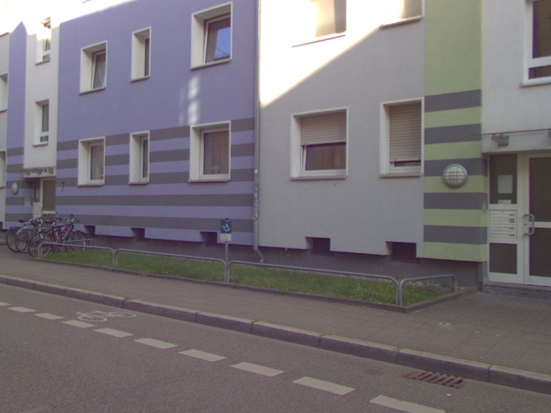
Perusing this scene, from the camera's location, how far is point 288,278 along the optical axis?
32.3ft

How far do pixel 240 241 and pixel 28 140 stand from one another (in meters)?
9.57

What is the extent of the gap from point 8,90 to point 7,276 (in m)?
10.1

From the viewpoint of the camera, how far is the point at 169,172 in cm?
1326

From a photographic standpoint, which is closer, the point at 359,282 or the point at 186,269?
the point at 359,282

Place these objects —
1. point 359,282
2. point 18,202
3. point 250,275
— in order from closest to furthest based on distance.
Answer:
point 359,282
point 250,275
point 18,202

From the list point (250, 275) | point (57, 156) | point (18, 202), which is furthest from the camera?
point (18, 202)

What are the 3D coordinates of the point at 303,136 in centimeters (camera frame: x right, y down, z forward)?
(57, -145, 1150)

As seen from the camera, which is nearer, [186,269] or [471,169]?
[471,169]

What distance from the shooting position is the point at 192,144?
42.3 ft

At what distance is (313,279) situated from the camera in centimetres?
959

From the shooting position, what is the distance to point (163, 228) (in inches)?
525

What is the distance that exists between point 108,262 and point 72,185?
16.0ft

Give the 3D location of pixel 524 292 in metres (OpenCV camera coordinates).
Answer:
(3.87, 1.31, 9.13)

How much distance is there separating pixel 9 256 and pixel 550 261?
12.3 m

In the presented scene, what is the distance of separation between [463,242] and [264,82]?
16.9 ft

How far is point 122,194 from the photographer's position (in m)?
14.3

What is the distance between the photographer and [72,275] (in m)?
10.5

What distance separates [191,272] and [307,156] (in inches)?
139

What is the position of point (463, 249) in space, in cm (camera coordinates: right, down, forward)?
(307, 69, 943)

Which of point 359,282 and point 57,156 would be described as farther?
point 57,156

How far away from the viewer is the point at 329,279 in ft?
32.5

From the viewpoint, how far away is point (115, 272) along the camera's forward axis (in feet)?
35.8
